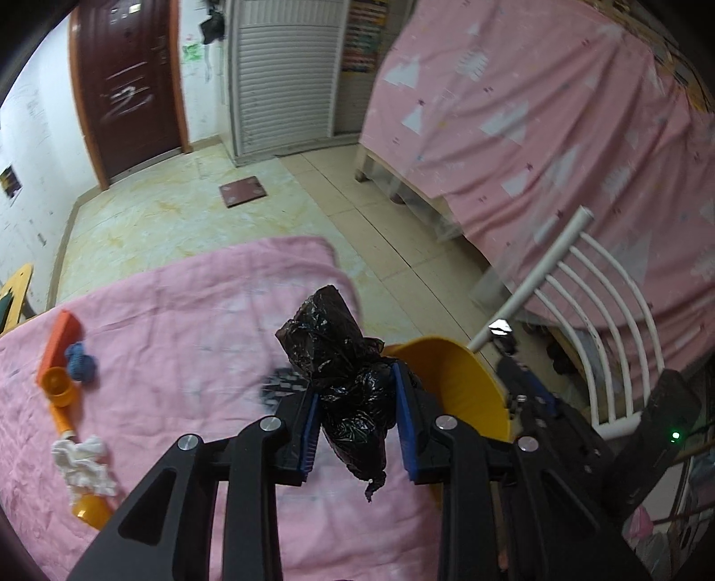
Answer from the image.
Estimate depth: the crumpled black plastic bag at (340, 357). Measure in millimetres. 105 millimetres
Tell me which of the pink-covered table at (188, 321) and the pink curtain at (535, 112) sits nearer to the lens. the pink-covered table
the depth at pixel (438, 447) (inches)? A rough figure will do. 3 inches
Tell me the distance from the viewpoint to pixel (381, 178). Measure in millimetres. 1576 millimetres
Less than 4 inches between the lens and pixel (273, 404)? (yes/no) no
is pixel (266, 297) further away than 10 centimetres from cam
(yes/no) yes
